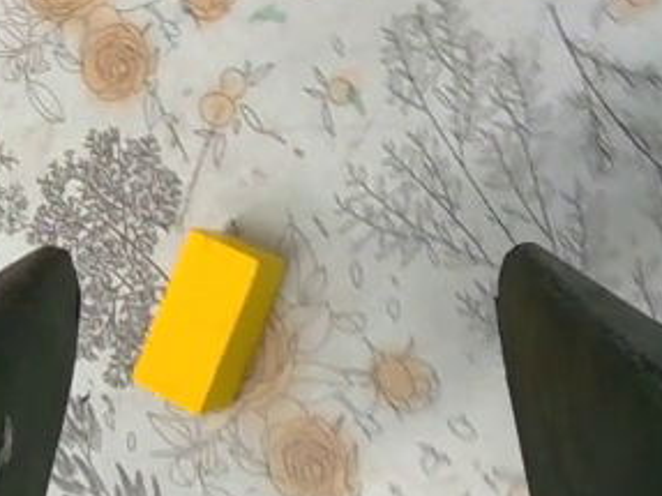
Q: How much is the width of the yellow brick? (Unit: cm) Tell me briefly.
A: About 3.4 centimetres.
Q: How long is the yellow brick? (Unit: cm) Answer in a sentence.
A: It comes to about 5.3 centimetres.
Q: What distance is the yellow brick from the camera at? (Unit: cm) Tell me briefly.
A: Close to 29.4 centimetres.
